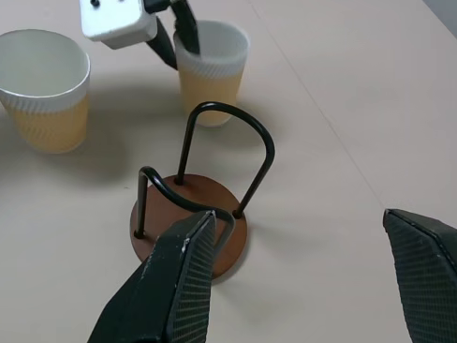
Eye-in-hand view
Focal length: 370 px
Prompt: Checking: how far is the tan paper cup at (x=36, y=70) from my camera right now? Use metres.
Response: approximately 0.315 metres

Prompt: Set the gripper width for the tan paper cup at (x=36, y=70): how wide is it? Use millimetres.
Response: approximately 75 millimetres

